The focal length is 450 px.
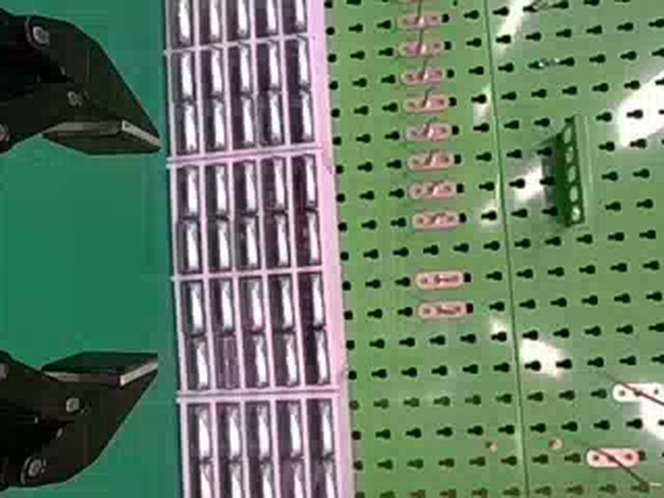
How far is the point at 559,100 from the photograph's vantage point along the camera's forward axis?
72.9 centimetres

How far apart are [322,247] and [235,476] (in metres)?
0.33

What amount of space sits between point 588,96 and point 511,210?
22.9 cm

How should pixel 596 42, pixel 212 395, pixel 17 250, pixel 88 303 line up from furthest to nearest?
1. pixel 596 42
2. pixel 212 395
3. pixel 88 303
4. pixel 17 250

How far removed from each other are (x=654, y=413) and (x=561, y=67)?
580mm

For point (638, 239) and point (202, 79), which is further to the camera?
point (638, 239)

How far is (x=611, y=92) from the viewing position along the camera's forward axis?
71.7 centimetres

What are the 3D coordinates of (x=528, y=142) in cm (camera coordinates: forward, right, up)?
(73.2, 32.7, 17.8)

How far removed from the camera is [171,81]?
66.2 cm

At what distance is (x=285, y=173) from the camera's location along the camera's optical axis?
62.5cm

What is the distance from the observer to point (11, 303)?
38.6 centimetres

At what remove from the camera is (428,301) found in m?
0.74

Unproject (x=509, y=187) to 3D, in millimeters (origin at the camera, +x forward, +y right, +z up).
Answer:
(732, 295, 102)

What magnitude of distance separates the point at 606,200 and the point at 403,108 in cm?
36.6

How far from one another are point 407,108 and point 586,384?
0.54 meters

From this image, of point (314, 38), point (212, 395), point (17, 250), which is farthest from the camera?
point (314, 38)

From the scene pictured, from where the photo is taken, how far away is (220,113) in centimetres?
64.8

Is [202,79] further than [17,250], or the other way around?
[202,79]

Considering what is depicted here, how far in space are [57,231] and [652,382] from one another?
32.97 inches

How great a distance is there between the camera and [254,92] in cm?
64.2

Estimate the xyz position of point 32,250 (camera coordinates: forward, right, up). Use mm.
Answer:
(408, -267, -1)

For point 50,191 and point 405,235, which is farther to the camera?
point 405,235

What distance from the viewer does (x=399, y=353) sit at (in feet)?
2.43
